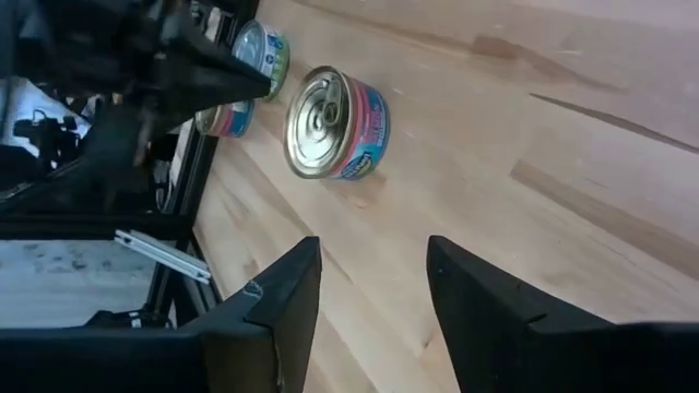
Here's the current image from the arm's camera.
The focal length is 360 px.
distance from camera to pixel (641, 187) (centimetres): 15.3
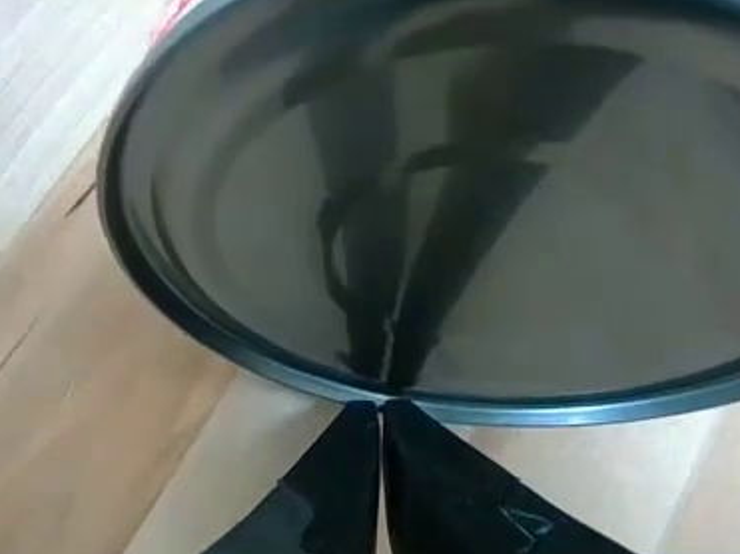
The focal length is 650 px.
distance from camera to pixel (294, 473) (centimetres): 7.5
